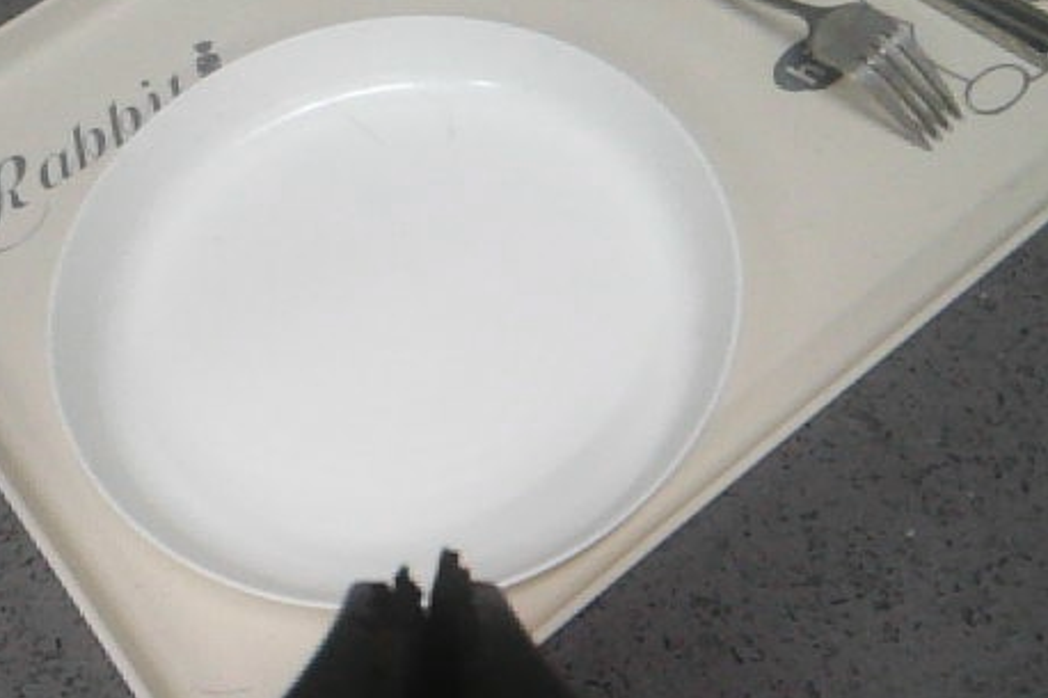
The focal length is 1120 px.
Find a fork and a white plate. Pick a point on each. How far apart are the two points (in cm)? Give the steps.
Fork: at (856, 37), depth ≈ 32.8 cm
White plate: at (394, 300), depth ≈ 31.7 cm
Difference in the image plane ≈ 15.5 cm
Depth difference = 32.8 - 31.7 = 1.1 cm
Distance = √(difference in the image plane² + depth difference²) = √(15.5² + 1.1²) = 15.5 cm
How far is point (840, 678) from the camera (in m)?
0.262
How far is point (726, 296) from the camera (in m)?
0.293
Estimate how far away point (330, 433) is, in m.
0.300
